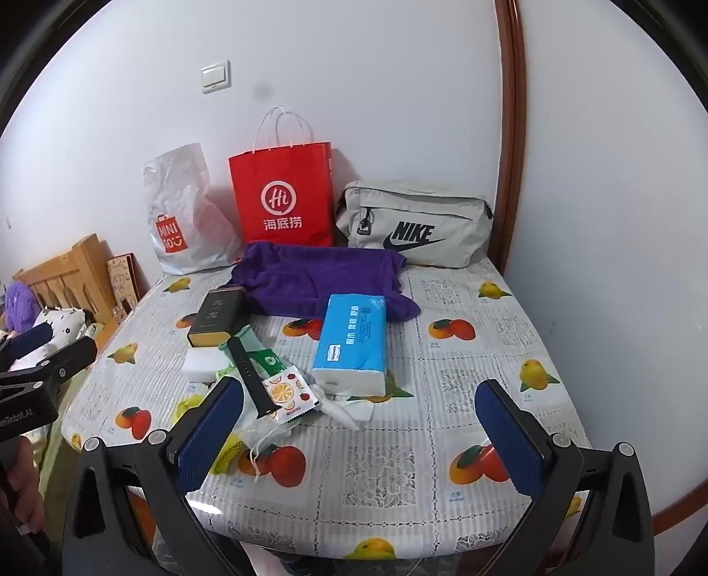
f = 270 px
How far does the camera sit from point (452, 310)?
Approximately 49 centimeters.
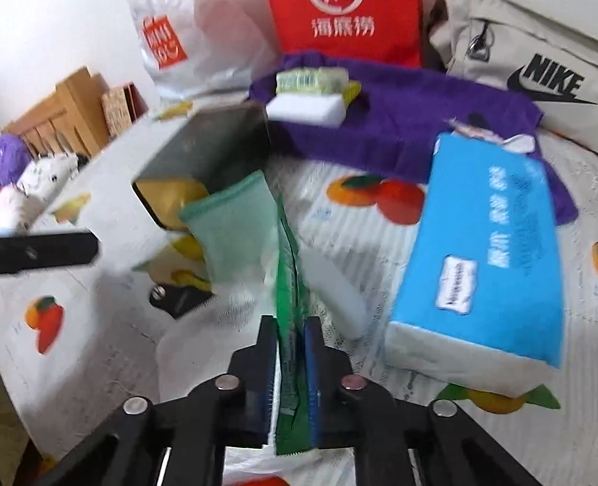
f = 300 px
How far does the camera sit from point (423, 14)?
Approximately 34 centimeters.
